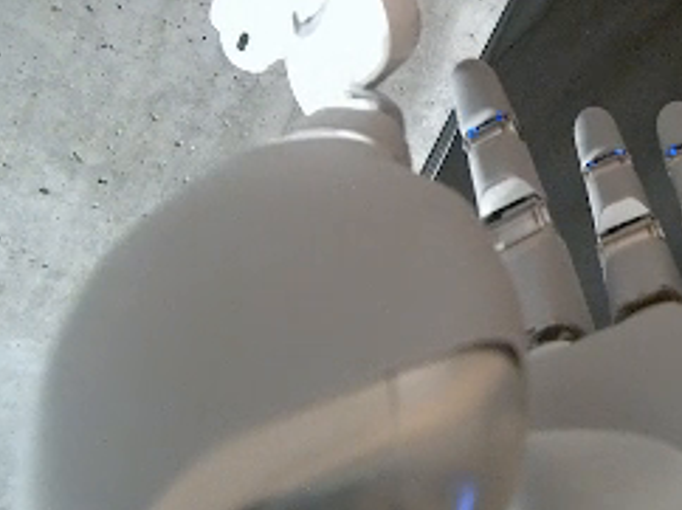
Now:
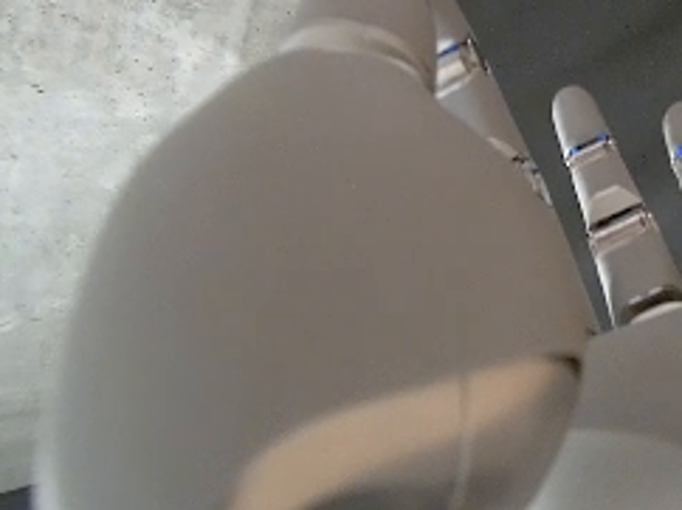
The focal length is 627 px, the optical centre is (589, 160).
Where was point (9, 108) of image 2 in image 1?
out of view
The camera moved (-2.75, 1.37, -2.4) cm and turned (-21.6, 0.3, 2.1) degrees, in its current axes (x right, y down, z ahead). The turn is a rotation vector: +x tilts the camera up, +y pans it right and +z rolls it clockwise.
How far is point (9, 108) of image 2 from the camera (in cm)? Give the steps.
Same point in image 1: out of view, so can't triangulate
Estimated depth ≈ 71.8 cm
